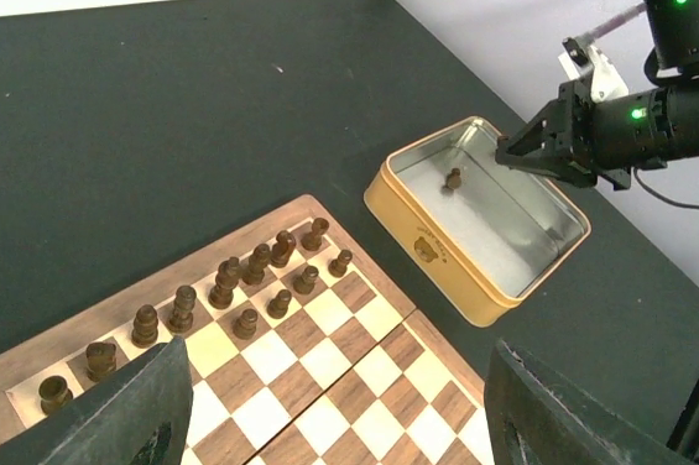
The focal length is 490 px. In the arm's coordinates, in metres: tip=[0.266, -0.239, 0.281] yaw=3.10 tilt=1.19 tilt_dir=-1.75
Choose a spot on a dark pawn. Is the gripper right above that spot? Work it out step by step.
Dark pawn: at (56, 395)
Spot straight below the gripper: below the picture
Gap right in the picture ≈ -0.090 m
Gap up in the picture ≈ 0.053 m
Picture right, in the arm's axes = (cos(yaw), sin(yaw)) = (cos(3.10), sin(3.10)) = (-0.999, 0.042)
Picture up, in the arm's axes = (-sin(yaw), cos(yaw)) = (-0.042, -0.999)
Move = gap right × picture right + gap up × picture up = -0.090 × (-0.999, 0.042) + 0.053 × (-0.042, -0.999) = (0.088, -0.057) m
Goal = tip + move = (0.266, -0.239) + (0.088, -0.057) = (0.354, -0.296) m
Distance to move = √(0.088² + (-0.057)²) = 0.105 m
Lined up (within 0.02 m)? 0.105 ≥ 0.02, so no
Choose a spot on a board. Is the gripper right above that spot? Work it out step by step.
Board: at (397, 429)
Spot straight below the gripper: below the picture
Gap right in the picture ≈ 0.129 m
Gap up in the picture ≈ 0.068 m
Picture right, in the arm's axes = (cos(yaw), sin(yaw)) = (cos(3.10), sin(3.10)) = (-0.999, 0.042)
Picture up, in the arm's axes = (-sin(yaw), cos(yaw)) = (-0.042, -0.999)
Move = gap right × picture right + gap up × picture up = 0.129 × (-0.999, 0.042) + 0.068 × (-0.042, -0.999) = (-0.132, -0.063) m
Goal = tip + move = (0.266, -0.239) + (-0.132, -0.063) = (0.134, -0.302) m
Distance to move = √((-0.132)² + (-0.063)²) = 0.146 m
Lined up (within 0.02 m)? 0.146 ≥ 0.02, so no
